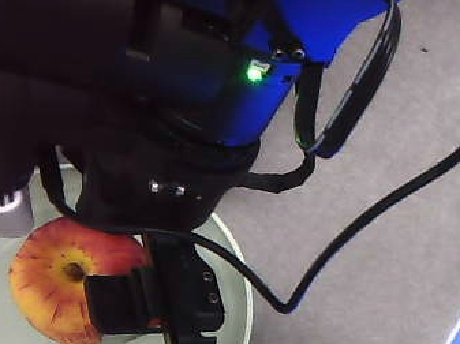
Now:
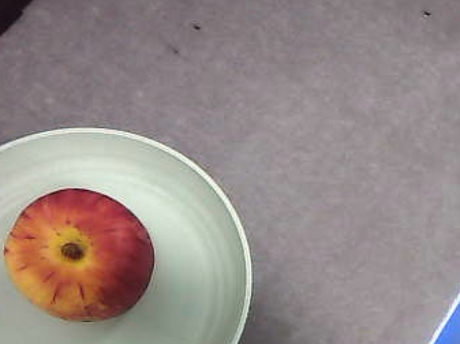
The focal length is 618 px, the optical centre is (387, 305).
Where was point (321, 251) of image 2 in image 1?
[321, 282]
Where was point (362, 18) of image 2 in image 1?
[361, 55]
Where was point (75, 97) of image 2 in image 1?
hidden
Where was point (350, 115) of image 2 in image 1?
[349, 148]
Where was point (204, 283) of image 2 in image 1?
hidden
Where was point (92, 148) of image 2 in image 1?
hidden
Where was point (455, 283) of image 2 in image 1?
[453, 313]
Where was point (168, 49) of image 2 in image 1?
hidden
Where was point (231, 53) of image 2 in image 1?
hidden
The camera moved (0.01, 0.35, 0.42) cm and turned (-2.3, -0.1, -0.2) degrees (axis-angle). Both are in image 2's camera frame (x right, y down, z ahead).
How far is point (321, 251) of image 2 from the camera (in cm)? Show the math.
Match in image 1: (321, 282)
Lens distortion: small
Without the rotation = (321, 282) rotated by (2.3, 0.1, 0.2) degrees = (322, 257)
Disparity in y = 257 - 251 = 6 px, too small to triangulate
Depth by eye ≈ 40.0 cm
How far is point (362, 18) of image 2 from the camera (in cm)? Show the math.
Match in image 1: (361, 55)
Lens distortion: small
Without the rotation = (361, 55) rotated by (2.3, 0.1, 0.2) degrees = (363, 26)
Disparity in y = 26 - 18 = 8 px, too small to triangulate
Depth by eye ≈ 44.9 cm
